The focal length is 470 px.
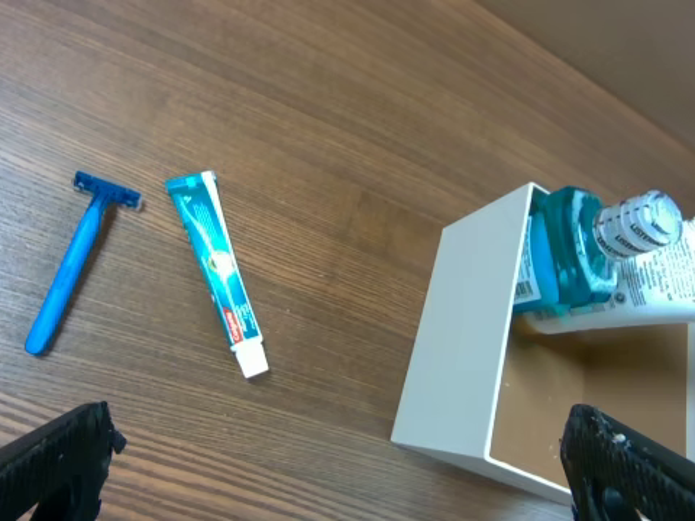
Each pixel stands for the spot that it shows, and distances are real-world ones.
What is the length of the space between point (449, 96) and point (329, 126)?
14.2 centimetres

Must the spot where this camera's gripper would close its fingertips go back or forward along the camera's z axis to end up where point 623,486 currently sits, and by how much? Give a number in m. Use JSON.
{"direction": "back", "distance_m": 0.019}

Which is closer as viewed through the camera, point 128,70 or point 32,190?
point 32,190

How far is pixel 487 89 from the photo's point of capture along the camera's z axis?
0.48 metres

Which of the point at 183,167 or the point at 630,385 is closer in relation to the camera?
the point at 183,167

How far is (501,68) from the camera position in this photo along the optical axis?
502 millimetres

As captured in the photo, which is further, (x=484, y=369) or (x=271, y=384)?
(x=271, y=384)

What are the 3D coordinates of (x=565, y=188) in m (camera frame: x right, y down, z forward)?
(0.139, -0.046, 0.303)

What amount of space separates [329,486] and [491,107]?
1.259 feet

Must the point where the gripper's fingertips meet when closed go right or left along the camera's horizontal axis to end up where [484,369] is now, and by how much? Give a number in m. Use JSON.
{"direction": "right", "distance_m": 0.083}

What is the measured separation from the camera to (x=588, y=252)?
28.3 cm

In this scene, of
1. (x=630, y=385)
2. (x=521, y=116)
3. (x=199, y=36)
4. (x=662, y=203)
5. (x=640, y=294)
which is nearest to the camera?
(x=662, y=203)

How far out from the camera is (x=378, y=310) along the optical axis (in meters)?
0.36

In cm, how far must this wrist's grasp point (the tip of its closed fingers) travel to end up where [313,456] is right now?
24.2

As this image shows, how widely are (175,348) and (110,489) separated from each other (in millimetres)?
86

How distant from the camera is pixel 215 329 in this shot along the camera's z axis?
12.20 inches

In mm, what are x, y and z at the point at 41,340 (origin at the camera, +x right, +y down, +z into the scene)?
(-172, 45, 258)

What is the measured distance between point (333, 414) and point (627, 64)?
1.679 feet

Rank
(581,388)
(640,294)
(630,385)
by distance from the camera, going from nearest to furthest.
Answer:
(640,294), (630,385), (581,388)

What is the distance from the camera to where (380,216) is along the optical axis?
0.39m

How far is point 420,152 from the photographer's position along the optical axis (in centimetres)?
42.4

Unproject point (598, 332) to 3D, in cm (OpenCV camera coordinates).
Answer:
(23.7, 6.8, 44.5)

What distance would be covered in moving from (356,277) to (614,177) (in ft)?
1.17

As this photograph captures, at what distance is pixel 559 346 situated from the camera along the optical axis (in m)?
0.43

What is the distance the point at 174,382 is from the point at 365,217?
189mm

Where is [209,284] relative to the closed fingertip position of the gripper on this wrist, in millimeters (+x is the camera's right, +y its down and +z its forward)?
(-87, -18, 207)

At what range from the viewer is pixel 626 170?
54.9cm
